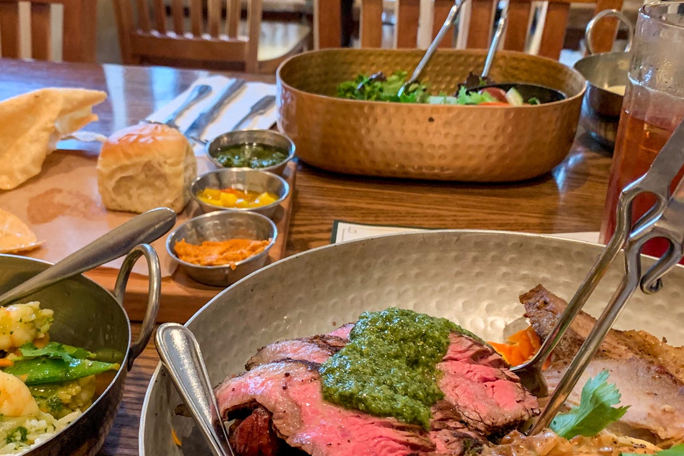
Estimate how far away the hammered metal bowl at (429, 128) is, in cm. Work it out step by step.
Edges: (278, 115), (579, 115)
Actual size ~ 20.7 cm
Size in the image = 579 - 278 = 301 px
Focal length ~ 880 px
Depth = focal length * actual size / size in the image = 880 * 20.7 / 301 = 60.5 cm
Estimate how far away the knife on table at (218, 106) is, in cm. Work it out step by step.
Edges: (241, 78), (189, 138)
Actual size ~ 6.4 cm
Size in the image = sqrt((241 - 189)**2 + (138 - 78)**2) = 79 px
Depth = focal length * actual size / size in the image = 880 * 6.4 / 79 = 71.3 cm
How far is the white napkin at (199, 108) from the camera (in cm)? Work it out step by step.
Edges: (147, 120), (275, 85)
Actual size ~ 10.8 cm
Size in the image = sqrt((275 - 147)**2 + (120 - 85)**2) = 133 px
Depth = focal length * actual size / size in the image = 880 * 10.8 / 133 = 71.5 cm
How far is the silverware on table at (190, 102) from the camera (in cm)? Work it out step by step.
Edges: (206, 84), (166, 125)
Actual size ~ 4.7 cm
Size in the image = sqrt((206 - 166)**2 + (125 - 84)**2) = 57 px
Depth = focal length * actual size / size in the image = 880 * 4.7 / 57 = 72.6 cm
